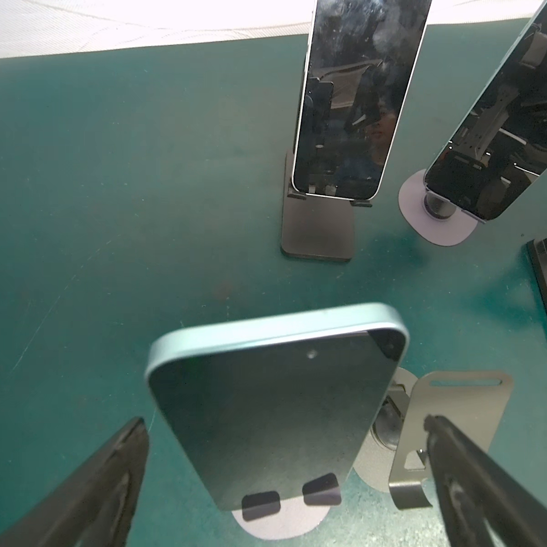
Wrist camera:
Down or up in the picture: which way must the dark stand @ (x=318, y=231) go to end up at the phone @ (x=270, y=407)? Down.
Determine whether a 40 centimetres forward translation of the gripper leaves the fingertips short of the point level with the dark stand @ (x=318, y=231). No.
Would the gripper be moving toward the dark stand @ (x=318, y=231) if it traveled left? No.
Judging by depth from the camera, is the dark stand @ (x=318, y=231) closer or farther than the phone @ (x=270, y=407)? Farther.
